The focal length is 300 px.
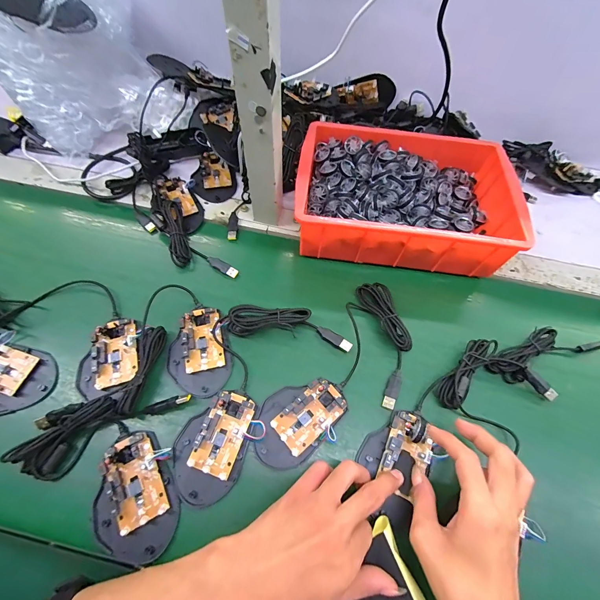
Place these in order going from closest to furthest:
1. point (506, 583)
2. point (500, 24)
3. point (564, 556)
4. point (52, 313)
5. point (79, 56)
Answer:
point (506, 583) → point (564, 556) → point (52, 313) → point (79, 56) → point (500, 24)

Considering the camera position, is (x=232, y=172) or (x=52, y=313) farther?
(x=232, y=172)

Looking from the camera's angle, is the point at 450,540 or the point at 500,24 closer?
the point at 450,540

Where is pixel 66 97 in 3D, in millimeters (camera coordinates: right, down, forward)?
(-360, -312, 460)

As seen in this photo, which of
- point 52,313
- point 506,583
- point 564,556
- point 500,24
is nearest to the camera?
point 506,583

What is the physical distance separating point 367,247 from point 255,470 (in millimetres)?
296

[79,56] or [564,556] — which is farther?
[79,56]

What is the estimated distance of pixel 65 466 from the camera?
0.994 ft

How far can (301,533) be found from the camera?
23.5cm

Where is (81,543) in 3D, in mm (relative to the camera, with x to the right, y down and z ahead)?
(-205, 229, 280)

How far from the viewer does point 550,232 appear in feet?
1.59

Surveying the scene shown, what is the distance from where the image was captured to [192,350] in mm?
354

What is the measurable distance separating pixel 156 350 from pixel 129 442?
0.10 m

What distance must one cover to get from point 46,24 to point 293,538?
639 mm

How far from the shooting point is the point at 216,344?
362 mm

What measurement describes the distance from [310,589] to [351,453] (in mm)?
122

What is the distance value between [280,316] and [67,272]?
29.4cm

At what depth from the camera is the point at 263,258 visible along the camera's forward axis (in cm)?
44.0

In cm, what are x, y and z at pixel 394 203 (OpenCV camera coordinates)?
(13.4, -13.8, 42.4)

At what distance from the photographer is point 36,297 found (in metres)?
0.39

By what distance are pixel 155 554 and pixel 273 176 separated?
0.41 metres

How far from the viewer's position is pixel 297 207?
0.36 m

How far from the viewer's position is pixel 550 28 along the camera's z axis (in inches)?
21.42
